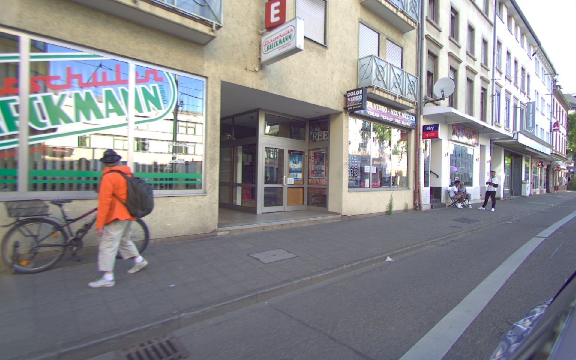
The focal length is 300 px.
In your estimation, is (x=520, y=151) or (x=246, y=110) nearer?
(x=246, y=110)

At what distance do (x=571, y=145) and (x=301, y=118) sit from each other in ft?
182

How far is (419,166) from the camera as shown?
12.0 meters

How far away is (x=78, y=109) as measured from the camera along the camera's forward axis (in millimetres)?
4700

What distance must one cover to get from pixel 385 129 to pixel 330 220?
4.81m

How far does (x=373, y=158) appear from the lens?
35.5 ft

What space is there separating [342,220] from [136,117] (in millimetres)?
5861

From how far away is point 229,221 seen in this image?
6928 mm

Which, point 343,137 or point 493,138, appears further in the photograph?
point 493,138

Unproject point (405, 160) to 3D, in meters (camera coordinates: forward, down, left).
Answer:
(12.09, -0.64, -4.91)

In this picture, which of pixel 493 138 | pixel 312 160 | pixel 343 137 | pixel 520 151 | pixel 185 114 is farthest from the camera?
pixel 520 151

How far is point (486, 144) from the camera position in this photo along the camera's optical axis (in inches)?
723

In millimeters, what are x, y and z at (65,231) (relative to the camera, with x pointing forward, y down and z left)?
(4197, 742, 3076)

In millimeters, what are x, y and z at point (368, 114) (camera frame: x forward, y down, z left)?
(9451, -1909, -2692)

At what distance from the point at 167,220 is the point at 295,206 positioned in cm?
491

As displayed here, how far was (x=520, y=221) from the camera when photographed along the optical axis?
10963 millimetres

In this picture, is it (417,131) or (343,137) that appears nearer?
(343,137)

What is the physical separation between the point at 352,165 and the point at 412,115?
3581 mm

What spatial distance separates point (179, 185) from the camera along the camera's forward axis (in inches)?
242

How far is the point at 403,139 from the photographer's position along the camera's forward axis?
12.2 metres

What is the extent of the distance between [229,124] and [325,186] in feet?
15.0

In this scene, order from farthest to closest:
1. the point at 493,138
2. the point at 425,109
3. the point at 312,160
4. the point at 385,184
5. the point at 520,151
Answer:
the point at 520,151, the point at 493,138, the point at 425,109, the point at 385,184, the point at 312,160

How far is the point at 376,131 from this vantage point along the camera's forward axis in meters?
10.9
